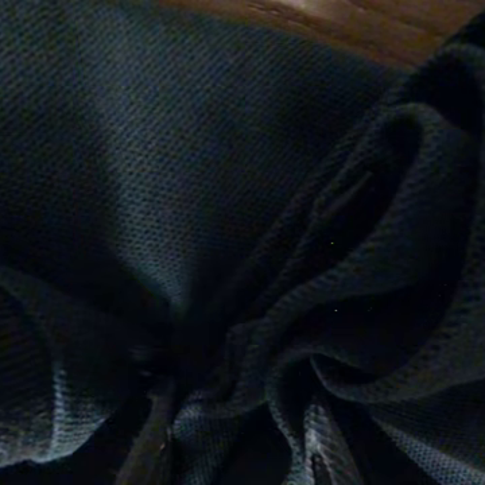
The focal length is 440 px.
(1) The gripper tips — how far from the garment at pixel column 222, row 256?
a) 2 centimetres
b) 3 centimetres
c) 1 centimetre
d) 6 centimetres
Solution: b
